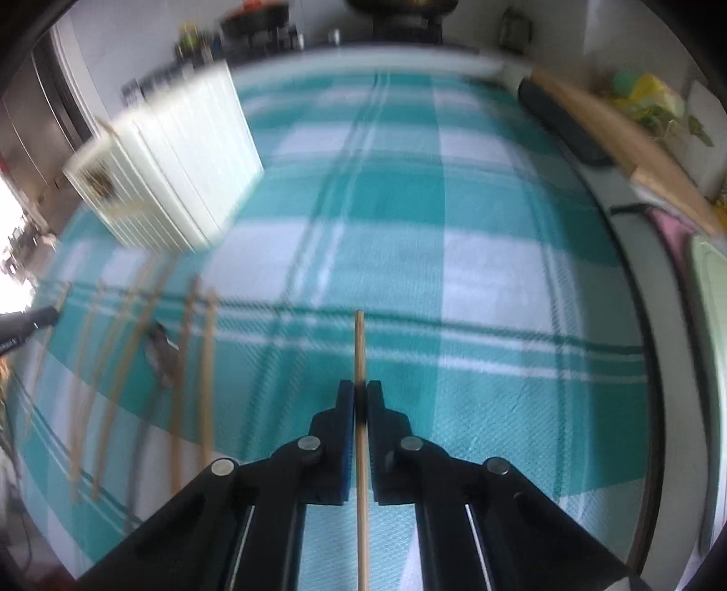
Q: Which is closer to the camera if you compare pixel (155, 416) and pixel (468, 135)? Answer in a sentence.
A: In the comparison between pixel (155, 416) and pixel (468, 135), the closer to the camera is pixel (155, 416).
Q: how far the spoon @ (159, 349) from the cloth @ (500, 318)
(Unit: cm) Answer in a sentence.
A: The cloth @ (500, 318) lies at a distance from the spoon @ (159, 349) of about 21.6 centimetres.
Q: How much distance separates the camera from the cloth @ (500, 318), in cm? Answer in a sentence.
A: The distance between the camera and the cloth @ (500, 318) comes out to 15.4 centimetres.
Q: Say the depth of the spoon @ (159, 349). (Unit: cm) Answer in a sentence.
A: The spoon @ (159, 349) lies at roughly 14.6 centimetres from the camera.
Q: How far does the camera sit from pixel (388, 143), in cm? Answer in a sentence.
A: The distance between the lens and pixel (388, 143) is 25.2 centimetres.
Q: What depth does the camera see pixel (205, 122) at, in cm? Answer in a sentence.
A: Pixel (205, 122) appears at a camera distance of 14.9 centimetres.
